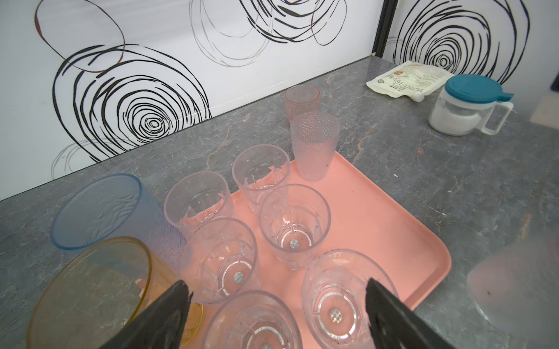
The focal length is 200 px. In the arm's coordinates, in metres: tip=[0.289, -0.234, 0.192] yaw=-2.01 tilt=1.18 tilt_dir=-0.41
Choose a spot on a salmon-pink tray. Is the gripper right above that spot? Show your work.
Salmon-pink tray: pixel (375, 228)
Where the gripper would land: (285, 321)
Offset right in the picture: about 0.140 m
Offset up in the picture: about 0.116 m
Picture right, in the arm's axes = (cos(yaw), sin(yaw)) = (cos(-2.01), sin(-2.01)) = (-0.425, -0.905)
Picture up, in the arm's axes = (-sin(yaw), cos(yaw)) = (0.905, -0.425)
Move = offset right * picture right + offset up * picture up = 0.140 * (-0.425, -0.905) + 0.116 * (0.905, -0.425) = (0.045, -0.176) m
Target = tip + move = (0.289, -0.234) + (0.045, -0.176) = (0.334, -0.410) m
Length of the move = sqrt(0.045^2 + (-0.176)^2) = 0.182 m
Lined up (within 0.02 m)? 0.182 >= 0.02, so no
